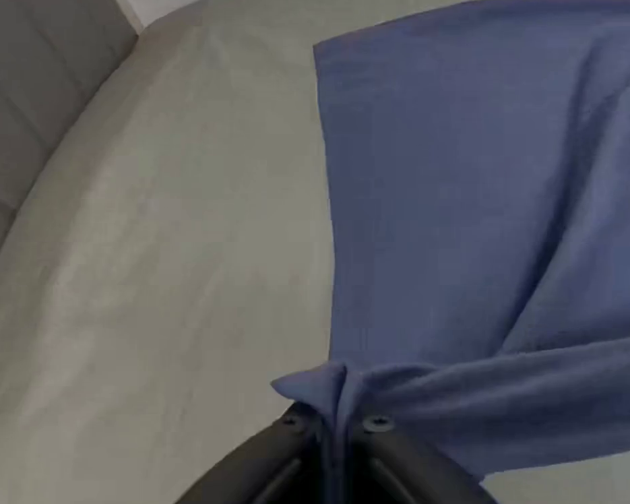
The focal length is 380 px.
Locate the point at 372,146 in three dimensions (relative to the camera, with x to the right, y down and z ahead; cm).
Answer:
(4.2, -7.7, 27.0)

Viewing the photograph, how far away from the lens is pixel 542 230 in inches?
7.36

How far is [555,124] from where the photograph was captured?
0.717ft

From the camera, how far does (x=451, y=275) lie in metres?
0.193

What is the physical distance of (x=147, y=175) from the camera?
1.202 ft

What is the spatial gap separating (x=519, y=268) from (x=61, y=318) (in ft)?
1.171

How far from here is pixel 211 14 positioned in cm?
65.3

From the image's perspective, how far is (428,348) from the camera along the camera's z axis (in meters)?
0.177

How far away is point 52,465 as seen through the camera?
8.46 inches

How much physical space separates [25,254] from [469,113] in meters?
0.500

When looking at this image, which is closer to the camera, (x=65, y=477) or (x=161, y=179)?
(x=65, y=477)

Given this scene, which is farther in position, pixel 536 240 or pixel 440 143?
pixel 440 143

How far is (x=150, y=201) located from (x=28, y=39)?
0.519 meters

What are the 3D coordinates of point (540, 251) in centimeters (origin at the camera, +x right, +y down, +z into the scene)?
(12.1, 0.0, 18.3)

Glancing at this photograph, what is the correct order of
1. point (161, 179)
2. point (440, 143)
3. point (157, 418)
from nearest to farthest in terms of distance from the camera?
point (157, 418)
point (440, 143)
point (161, 179)

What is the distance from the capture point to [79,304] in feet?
0.972

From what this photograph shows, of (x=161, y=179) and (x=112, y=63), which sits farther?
(x=112, y=63)

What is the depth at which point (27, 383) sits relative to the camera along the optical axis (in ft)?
0.880

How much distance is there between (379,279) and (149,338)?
16.2 centimetres

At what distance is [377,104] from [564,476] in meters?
0.283

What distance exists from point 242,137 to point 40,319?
264mm

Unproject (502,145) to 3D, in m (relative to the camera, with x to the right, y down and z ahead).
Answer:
(0.123, -0.070, 0.226)

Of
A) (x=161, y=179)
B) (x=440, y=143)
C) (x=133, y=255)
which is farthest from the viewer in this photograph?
(x=161, y=179)
